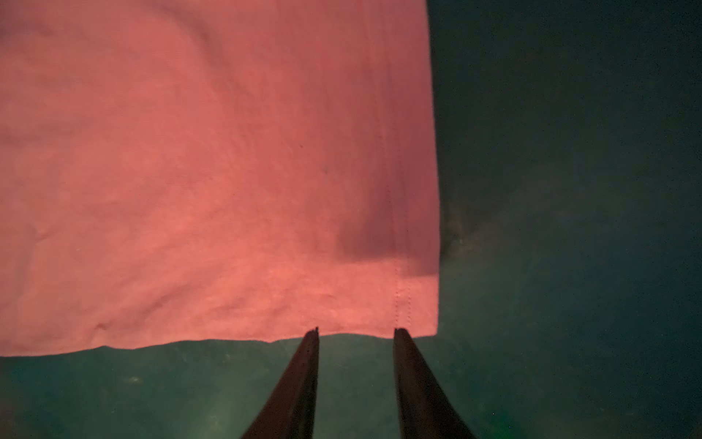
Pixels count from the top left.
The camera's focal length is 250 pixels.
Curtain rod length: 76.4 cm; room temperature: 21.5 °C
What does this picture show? A piece of pinkish-orange fabric lies flat on a dark green surface, with two dark gripper tips near its bottom edge.
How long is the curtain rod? The curtain rod is 76.4 cm long.
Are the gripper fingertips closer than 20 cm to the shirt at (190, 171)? yep
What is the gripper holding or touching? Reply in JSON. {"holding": null, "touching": "unclear; the tips are at the edge of the pinkish-orange fabric"}
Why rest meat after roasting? Resting lets the meat keep more of its juices when it is cut.
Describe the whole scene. A pinkish-orange cloth with a stitched hem fills much of the upper left, spread over a dark green surface. Two dark, pointed gripper fingers reach up from the bottom toward the cloth's lower edge. The lighting is dim, and the right side is mostly bare surface.
